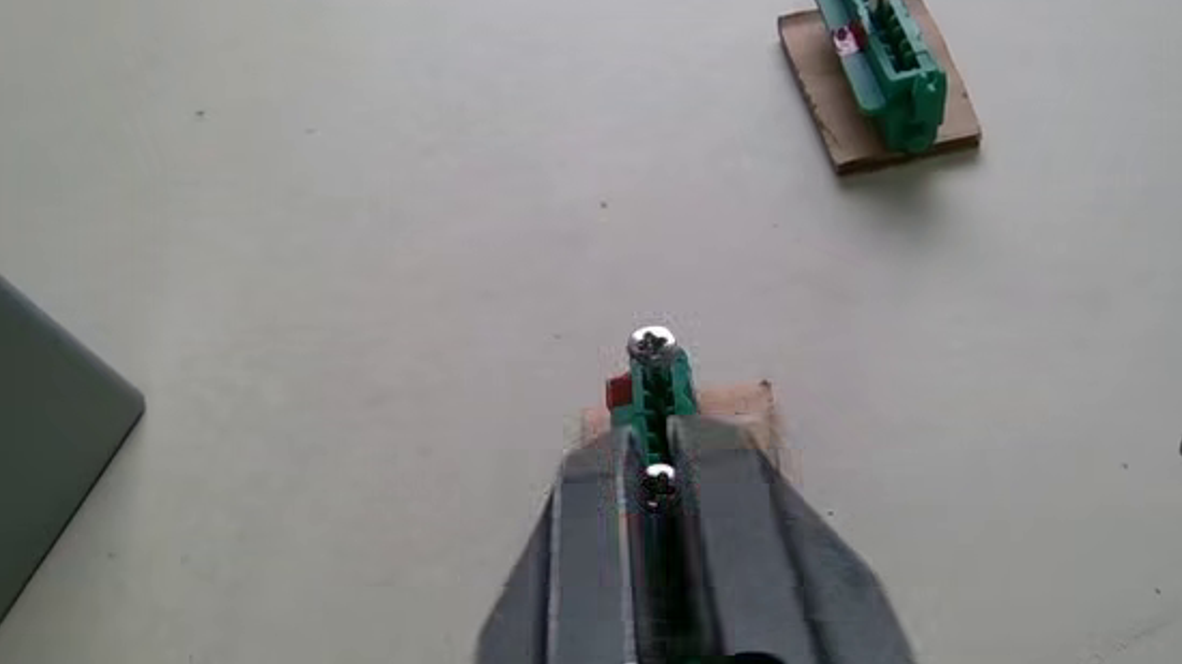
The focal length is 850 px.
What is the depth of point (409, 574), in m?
0.117
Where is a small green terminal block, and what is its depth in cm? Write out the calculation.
Position in the image: (895, 76)
Opposite edges: (835, 46), (909, 13)
Span in pixels = sqrt((909 - 835)^2 + (46 - 13)^2) = 81 px
Real span ≈ 1.3 cm
Depth = focal length * real span / span in pixels = 850 * 1.3 / 81 = 13.6 cm
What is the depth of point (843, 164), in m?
0.137
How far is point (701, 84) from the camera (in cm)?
15.3
